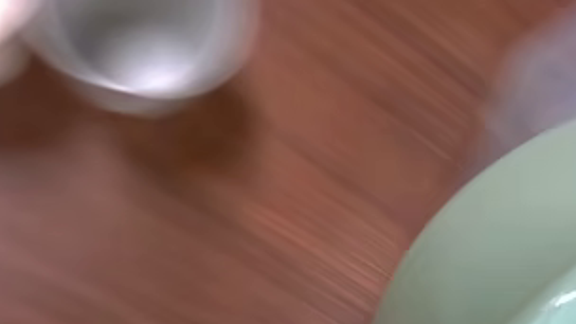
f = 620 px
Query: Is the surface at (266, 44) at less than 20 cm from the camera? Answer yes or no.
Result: no
